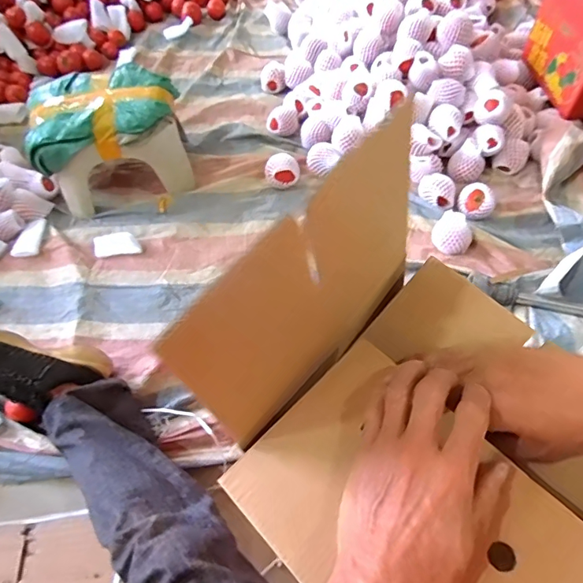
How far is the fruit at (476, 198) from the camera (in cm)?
101.4
